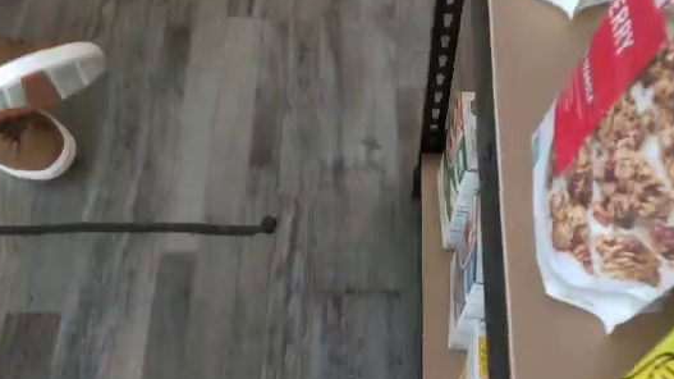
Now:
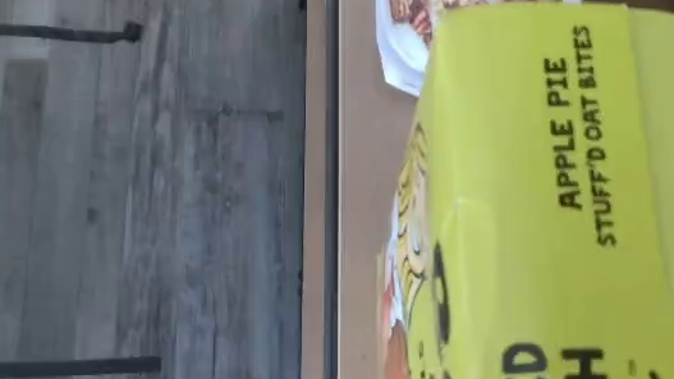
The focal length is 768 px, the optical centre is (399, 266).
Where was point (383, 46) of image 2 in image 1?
[544, 268]
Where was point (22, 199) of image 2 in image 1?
[170, 376]
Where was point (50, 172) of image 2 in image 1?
[195, 351]
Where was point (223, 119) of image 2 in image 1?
[346, 299]
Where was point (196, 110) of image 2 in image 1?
[323, 292]
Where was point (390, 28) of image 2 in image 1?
[552, 254]
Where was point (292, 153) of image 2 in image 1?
[409, 327]
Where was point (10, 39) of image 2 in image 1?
[165, 235]
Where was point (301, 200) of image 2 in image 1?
[418, 372]
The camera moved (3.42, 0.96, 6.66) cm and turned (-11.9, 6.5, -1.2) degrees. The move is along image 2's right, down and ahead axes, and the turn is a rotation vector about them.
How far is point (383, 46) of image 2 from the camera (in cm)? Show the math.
Same point in image 1: (544, 268)
Lens distortion: small
Without the rotation = (544, 268) rotated by (11.9, -6.5, 1.2) degrees = (459, 109)
Disparity in x = 459 - 383 = 76 px
Pixels from centre = 459 - 399 = 60 px
Depth = (focal length × move right - pixels from centre × move ahead) / disparity = (768 × 3.42 - 60 × 6.66) / 76 = (2626.56 - 399.6) / 76 = 2226.96 / 76 = 29.3 cm
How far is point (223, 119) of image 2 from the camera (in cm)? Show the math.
Same point in image 1: (346, 299)
Lens distortion: small
Without the rotation = (346, 299) rotated by (11.9, -6.5, 1.2) degrees = (257, 135)
Disparity in x = 257 - 223 = 34 px
Pixels from centre = 257 - 399 = -142 px
Depth = (focal length × move right - pixels from centre × move ahead) / disparity = (768 × 3.42 - (-142) × 6.66) / 34 = (2626.56 - (-945.72)) / 34 = 3572.28 / 34 = 105.1 cm
